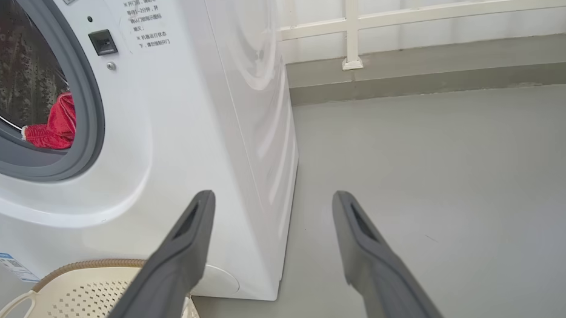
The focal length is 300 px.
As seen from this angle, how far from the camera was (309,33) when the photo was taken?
97.5 cm

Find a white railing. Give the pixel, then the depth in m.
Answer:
(420, 12), 0.943 m

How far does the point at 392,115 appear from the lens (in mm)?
900

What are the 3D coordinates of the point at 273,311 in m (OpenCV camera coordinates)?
(-0.016, 0.250, 0.495)

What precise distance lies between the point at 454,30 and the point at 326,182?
803 millimetres

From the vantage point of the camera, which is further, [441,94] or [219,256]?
[441,94]

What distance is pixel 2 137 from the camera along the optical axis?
0.409 m

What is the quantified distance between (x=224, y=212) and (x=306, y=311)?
0.248 meters

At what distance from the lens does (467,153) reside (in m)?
0.724

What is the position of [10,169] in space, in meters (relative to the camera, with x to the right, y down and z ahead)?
(-0.381, 0.015, 0.386)

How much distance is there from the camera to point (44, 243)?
0.463m

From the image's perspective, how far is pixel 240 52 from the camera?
0.348 metres

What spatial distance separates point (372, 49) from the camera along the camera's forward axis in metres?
1.140

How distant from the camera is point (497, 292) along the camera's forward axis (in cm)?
46.9

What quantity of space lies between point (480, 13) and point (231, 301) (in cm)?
107.9

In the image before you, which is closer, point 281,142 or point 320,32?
point 281,142

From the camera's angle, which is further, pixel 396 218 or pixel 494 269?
pixel 396 218
